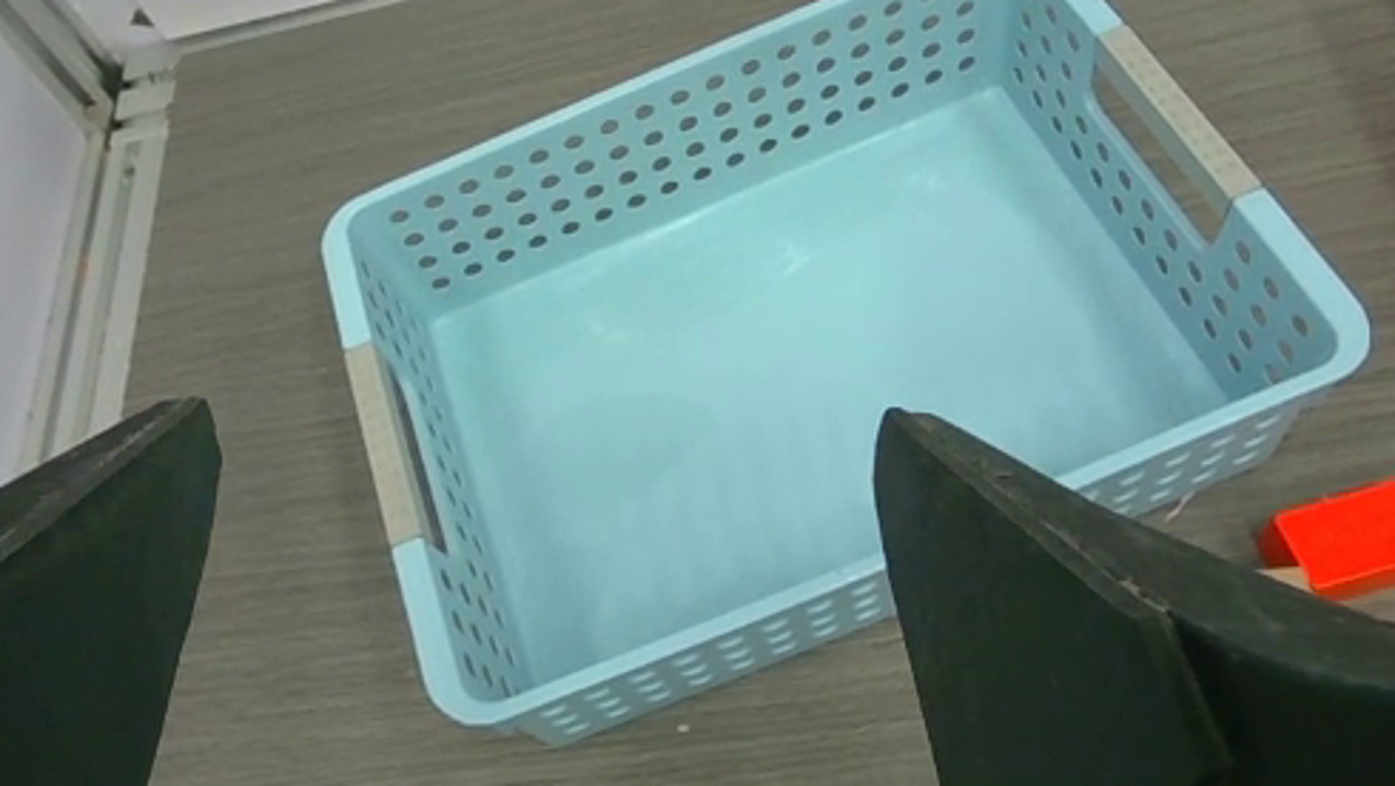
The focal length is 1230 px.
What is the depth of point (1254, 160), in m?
0.478
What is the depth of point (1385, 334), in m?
0.430
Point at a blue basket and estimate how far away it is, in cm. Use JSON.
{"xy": [784, 420], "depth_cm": 46.8}
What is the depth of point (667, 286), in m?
0.513
